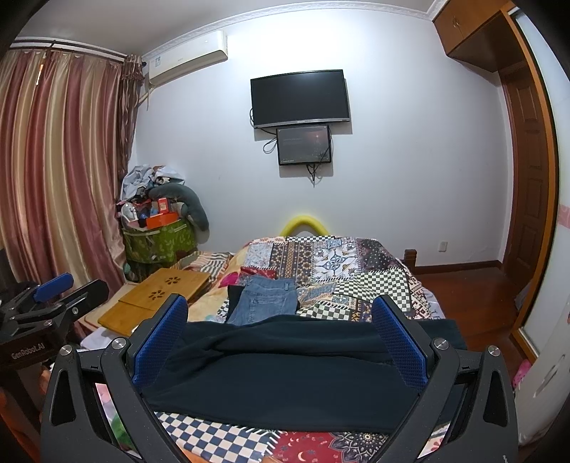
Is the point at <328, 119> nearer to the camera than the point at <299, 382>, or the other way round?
the point at <299, 382>
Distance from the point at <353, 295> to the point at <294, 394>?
about 37.8cm
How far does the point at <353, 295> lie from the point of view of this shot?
about 60.7cm
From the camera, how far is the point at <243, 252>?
about 104.5cm
